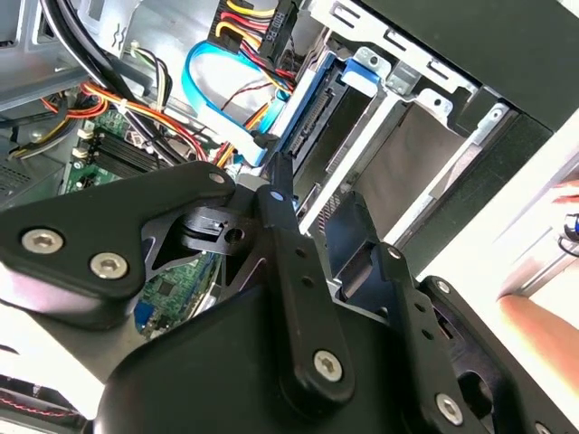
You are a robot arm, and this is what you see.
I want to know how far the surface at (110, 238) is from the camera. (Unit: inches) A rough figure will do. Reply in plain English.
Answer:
From the lens, the surface at (110, 238) is about 3in away.
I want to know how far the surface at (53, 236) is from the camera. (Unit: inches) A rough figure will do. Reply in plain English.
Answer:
From the lens, the surface at (53, 236) is about 3in away.
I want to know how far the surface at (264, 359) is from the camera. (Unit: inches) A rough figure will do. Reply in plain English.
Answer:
From the lens, the surface at (264, 359) is about 3in away.
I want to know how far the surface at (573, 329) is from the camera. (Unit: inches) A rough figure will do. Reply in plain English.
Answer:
From the lens, the surface at (573, 329) is about 14in away.
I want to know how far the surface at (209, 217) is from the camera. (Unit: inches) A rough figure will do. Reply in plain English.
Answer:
From the lens, the surface at (209, 217) is about 4in away.
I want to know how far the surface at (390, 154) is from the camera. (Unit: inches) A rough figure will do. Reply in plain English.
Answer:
From the lens, the surface at (390, 154) is about 12in away.
